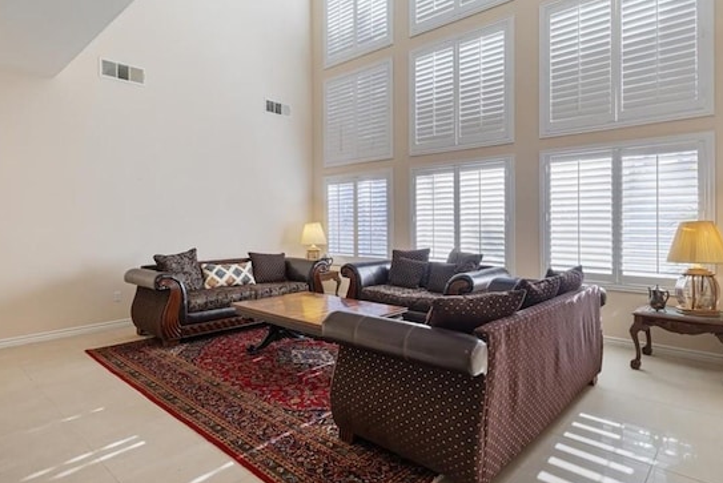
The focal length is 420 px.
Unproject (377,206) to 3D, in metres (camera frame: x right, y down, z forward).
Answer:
(0.24, -0.53, 6.45)

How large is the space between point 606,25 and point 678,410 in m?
3.69

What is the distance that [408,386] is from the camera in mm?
2066

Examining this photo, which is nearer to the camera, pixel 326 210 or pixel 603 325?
pixel 603 325

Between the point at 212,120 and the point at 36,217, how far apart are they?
2.49 metres

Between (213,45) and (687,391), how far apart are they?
21.5 feet

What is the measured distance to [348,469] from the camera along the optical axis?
6.94ft

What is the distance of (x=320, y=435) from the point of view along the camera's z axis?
8.04ft

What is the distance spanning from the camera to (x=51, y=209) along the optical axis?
4512 mm

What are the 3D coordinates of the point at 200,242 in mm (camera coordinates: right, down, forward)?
(-2243, 18, 5770)

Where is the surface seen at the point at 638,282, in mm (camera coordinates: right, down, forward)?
(2735, 407, 4263)

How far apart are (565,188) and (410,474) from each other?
372cm

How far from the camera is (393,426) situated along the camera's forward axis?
2132 millimetres

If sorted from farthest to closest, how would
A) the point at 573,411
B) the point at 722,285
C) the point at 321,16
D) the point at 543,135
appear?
the point at 321,16
the point at 543,135
the point at 722,285
the point at 573,411

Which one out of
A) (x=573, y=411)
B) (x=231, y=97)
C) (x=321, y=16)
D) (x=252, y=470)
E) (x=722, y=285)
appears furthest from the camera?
(x=321, y=16)

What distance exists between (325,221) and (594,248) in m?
4.12

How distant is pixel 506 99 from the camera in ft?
16.7

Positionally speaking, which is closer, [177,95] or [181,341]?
[181,341]

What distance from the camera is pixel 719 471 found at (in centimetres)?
218

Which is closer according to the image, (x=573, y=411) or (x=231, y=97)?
(x=573, y=411)

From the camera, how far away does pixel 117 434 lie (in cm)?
247

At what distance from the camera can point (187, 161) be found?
18.4 ft

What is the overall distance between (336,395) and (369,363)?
0.33 metres
